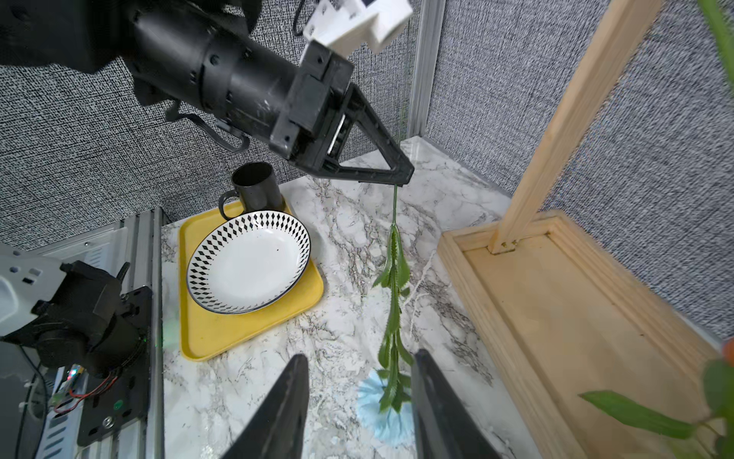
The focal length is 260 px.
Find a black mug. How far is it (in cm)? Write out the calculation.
Location: (261, 187)
Opposite edges: (244, 164), (252, 211)
Apparent size = sqrt((252 - 244)**2 + (211 - 164)**2) = 48 px
Physical size ~ 9.7 cm
Distance = focal length * physical size / apparent size = 260 * 9.7 / 48 = 52.5 cm
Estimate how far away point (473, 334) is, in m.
0.391
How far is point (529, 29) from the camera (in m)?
0.491
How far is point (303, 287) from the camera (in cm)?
44.4
